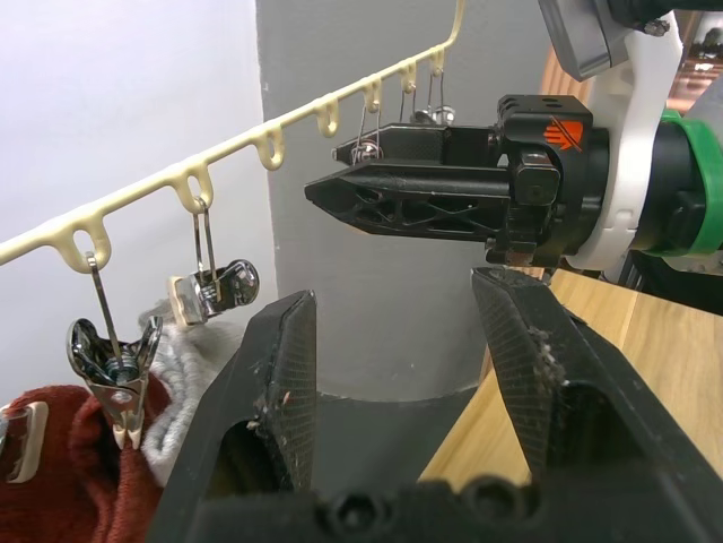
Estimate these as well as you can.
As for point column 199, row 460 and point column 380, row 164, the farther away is point column 380, row 164.
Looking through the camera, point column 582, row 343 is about 2.8in away.
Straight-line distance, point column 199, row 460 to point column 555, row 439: 2.1in.
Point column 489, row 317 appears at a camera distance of 3.8in.
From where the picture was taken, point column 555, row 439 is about 2.7in away.
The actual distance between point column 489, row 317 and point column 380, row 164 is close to 2.9in.
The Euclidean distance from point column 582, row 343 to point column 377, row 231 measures 3.8in.
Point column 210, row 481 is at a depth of 2.4in.
